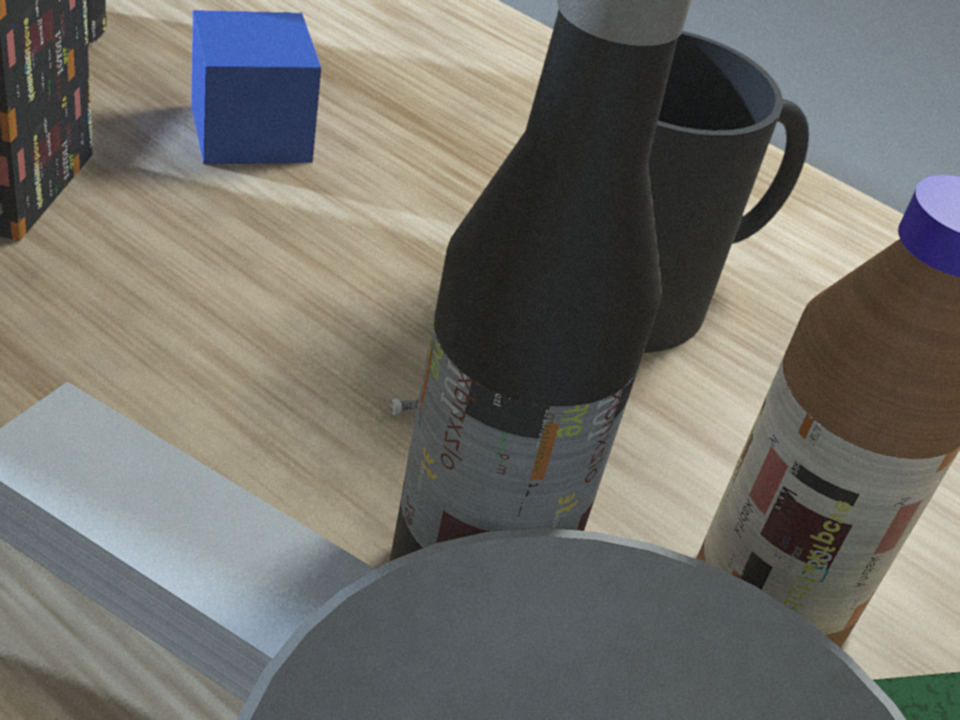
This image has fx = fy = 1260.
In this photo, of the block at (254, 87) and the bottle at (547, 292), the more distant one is the block.
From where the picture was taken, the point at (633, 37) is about two hundred eighty-two millimetres away.
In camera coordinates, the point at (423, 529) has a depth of three hundred eighty-seven millimetres.
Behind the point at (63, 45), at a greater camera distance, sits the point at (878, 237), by one hundred twenty-one millimetres.
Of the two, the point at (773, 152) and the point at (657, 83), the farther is the point at (773, 152).
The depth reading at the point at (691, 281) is five hundred twenty-two millimetres.
